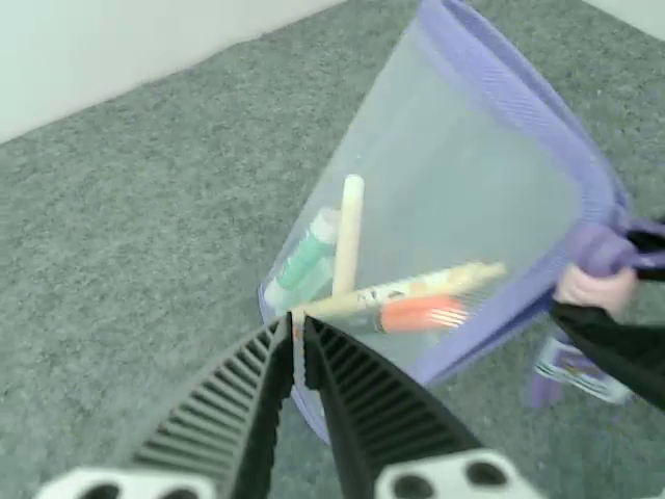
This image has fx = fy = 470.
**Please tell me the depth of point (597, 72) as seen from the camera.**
0.379 m

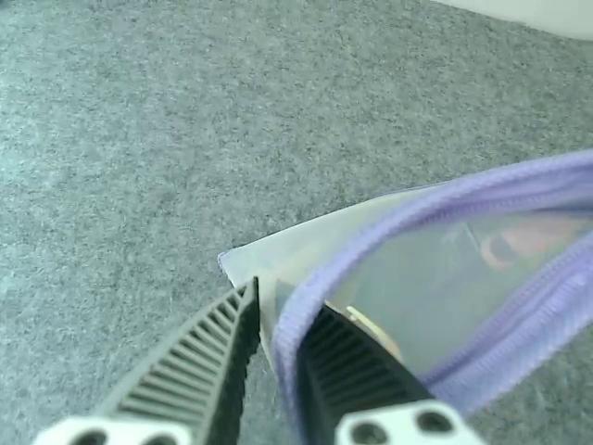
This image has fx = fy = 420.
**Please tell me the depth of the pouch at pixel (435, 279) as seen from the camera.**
0.211 m

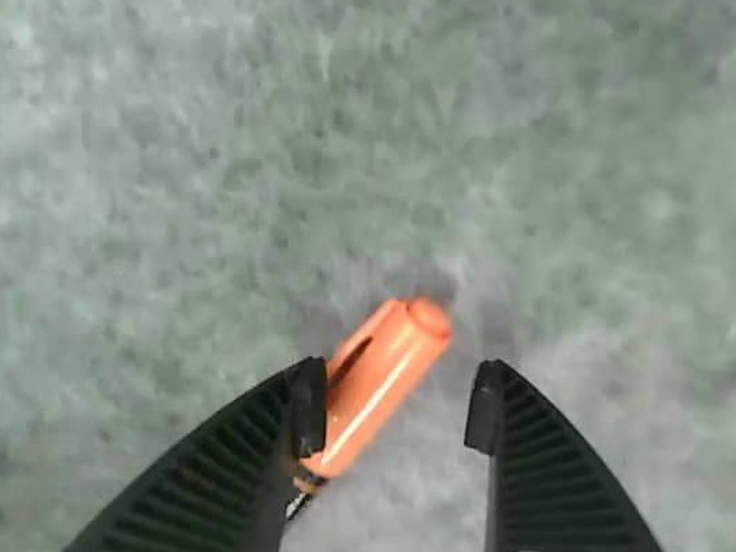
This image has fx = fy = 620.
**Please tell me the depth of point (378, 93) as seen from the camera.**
0.109 m

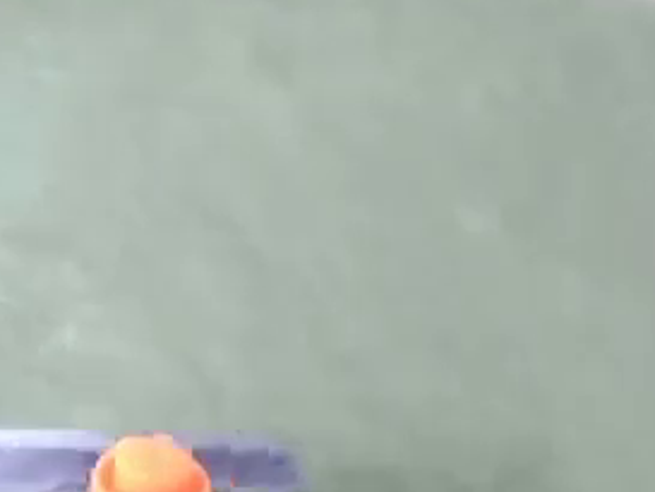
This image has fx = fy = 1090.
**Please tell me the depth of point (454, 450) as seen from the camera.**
0.410 m

